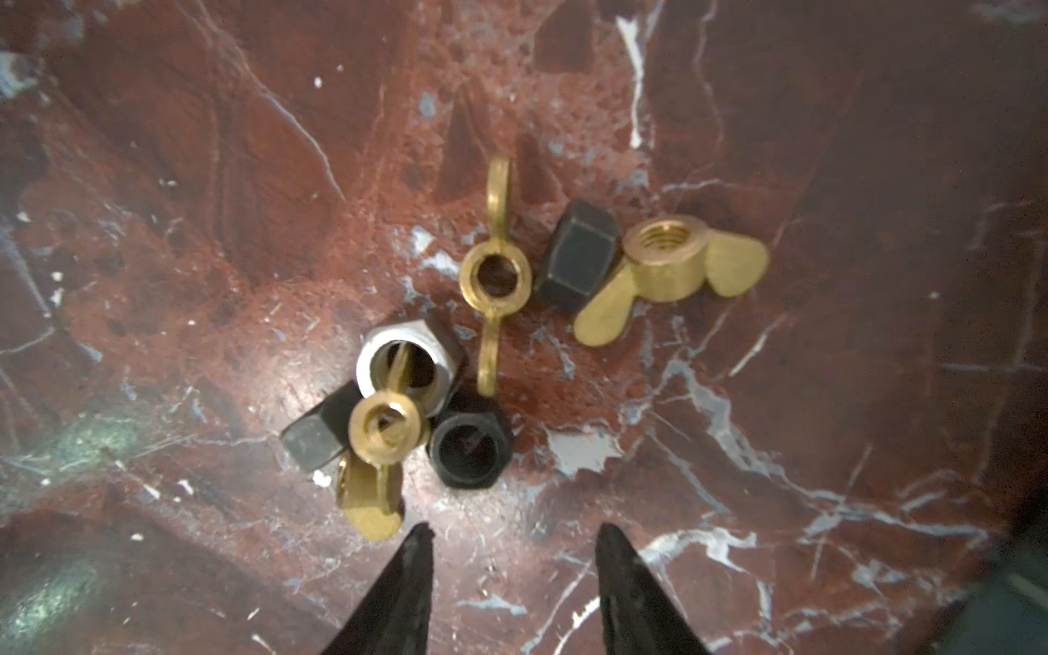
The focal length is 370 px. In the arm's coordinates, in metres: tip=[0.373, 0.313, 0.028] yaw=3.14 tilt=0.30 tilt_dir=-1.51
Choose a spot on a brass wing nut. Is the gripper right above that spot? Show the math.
Brass wing nut: pixel (386, 424)
Spot straight below the gripper: (517, 500)
Offset right in the picture ≈ -0.030 m
Offset up in the picture ≈ 0.031 m
Picture right, in the arm's axes = (cos(yaw), sin(yaw)) = (cos(3.14), sin(3.14)) = (-1.000, 0.002)
Picture up, in the arm's axes = (-sin(yaw), cos(yaw)) = (-0.002, -1.000)
Move = offset right × picture right + offset up × picture up = -0.030 × (-1.000, 0.002) + 0.031 × (-0.002, -1.000) = (0.030, -0.031) m
Target = tip + move = (0.373, 0.313) + (0.030, -0.031) = (0.403, 0.282) m
Distance to move = √(0.030² + (-0.031)²) = 0.043 m
Lined up (within 0.02 m)? 0.043 ≥ 0.02, so no
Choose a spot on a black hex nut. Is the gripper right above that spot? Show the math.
Black hex nut: pixel (468, 448)
Spot straight below the gripper: (517, 500)
Offset right in the picture ≈ -0.013 m
Offset up in the picture ≈ 0.019 m
Picture right, in the arm's axes = (cos(yaw), sin(yaw)) = (cos(3.14), sin(3.14)) = (-1.000, 0.002)
Picture up, in the arm's axes = (-sin(yaw), cos(yaw)) = (-0.002, -1.000)
Move = offset right × picture right + offset up × picture up = -0.013 × (-1.000, 0.002) + 0.019 × (-0.002, -1.000) = (0.013, -0.019) m
Target = tip + move = (0.373, 0.313) + (0.013, -0.019) = (0.386, 0.294) m
Distance to move = √(0.013² + (-0.019)²) = 0.023 m
Lined up (within 0.02 m)? 0.023 ≥ 0.02, so no
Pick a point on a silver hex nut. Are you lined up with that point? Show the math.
Silver hex nut: pixel (405, 364)
Spot straight below the gripper: (517, 500)
Offset right in the picture ≈ -0.027 m
Offset up in the picture ≈ 0.043 m
Picture right, in the arm's axes = (cos(yaw), sin(yaw)) = (cos(3.14), sin(3.14)) = (-1.000, 0.002)
Picture up, in the arm's axes = (-sin(yaw), cos(yaw)) = (-0.002, -1.000)
Move = offset right × picture right + offset up × picture up = -0.027 × (-1.000, 0.002) + 0.043 × (-0.002, -1.000) = (0.027, -0.043) m
Target = tip + move = (0.373, 0.313) + (0.027, -0.043) = (0.400, 0.270) m
Distance to move = √(0.027² + (-0.043)²) = 0.051 m
Lined up (within 0.02 m)? 0.051 ≥ 0.02, so no
